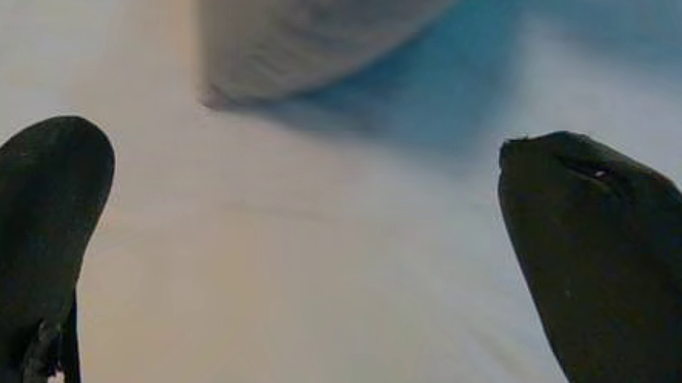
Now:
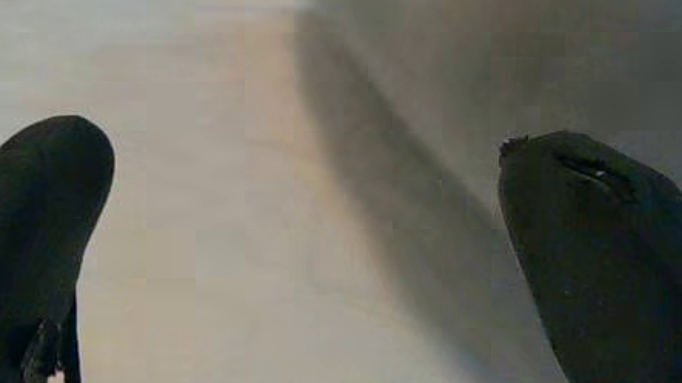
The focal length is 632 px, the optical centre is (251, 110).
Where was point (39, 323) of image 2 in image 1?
on the gripper
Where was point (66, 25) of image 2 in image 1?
out of view
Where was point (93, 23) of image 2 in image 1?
out of view
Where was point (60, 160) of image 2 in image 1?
on the gripper
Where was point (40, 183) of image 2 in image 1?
on the gripper
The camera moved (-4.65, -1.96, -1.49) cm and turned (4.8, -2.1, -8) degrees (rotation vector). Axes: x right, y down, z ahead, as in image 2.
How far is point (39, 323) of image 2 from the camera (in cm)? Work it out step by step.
In image 1: it moves with the camera, so can't triangulate
Estimated depth ≈ 7.4 cm
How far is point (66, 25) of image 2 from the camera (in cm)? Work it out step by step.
In image 1: out of view, so can't triangulate
Estimated depth ≈ 57.6 cm
